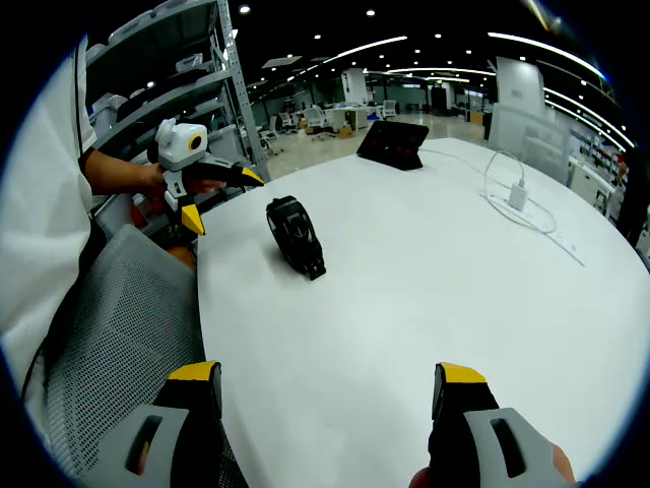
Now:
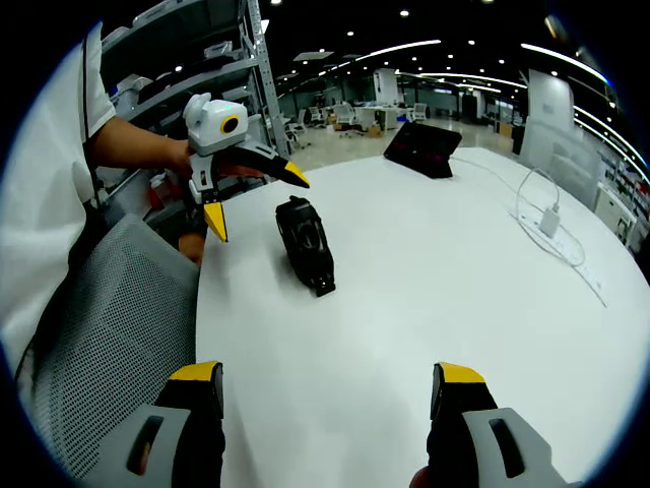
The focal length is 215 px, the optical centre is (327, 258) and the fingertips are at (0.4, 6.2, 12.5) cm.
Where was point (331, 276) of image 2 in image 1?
[321, 261]
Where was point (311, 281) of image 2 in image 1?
[304, 267]
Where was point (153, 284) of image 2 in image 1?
[155, 290]
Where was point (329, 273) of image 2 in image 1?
[319, 259]
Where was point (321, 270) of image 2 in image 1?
[311, 257]
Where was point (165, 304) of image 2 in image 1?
[168, 309]
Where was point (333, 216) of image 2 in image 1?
[316, 212]
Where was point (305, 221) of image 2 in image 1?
[294, 214]
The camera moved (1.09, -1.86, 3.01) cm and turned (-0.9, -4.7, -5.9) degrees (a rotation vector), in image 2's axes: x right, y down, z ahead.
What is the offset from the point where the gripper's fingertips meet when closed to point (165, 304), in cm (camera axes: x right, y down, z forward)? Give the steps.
Match in image 1: (168, 309)
Lens distortion: too large to triangulate
Estimated depth ≈ 23.2 cm
Right of the camera ≈ -22.6 cm
Down from the camera ≈ 6.4 cm
Offset = (right, down, depth) − fingertips = (-22.6, 6.4, 23.2) − (0.4, 6.2, 12.5) = (-23.0, 0.2, 10.7) cm
Between the fingers? no
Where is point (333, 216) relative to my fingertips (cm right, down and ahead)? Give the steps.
Match in image 1: (316, 212)
Lens distortion: small
Without the rotation = (316, 212) rotated by (0.9, 4.7, 5.9) degrees = (339, 208)
Shift in y = 208 − 216 = -8 px, too small to triangulate
Estimated depth ≈ 34.7 cm
Right of the camera = (x − centre x) × depth ÷ focal length = (333 − 327) × 34.7 ÷ 215 = 1.0 cm
Down from the camera = (y − centre y) × depth ÷ focal length = (216 − 258) × 34.7 ÷ 215 = -6.8 cm
Offset = (right, down, depth) − fingertips = (1.0, -6.8, 34.7) − (0.4, 6.2, 12.5) = (0.6, -13.0, 22.2) cm
Between the fingers? no
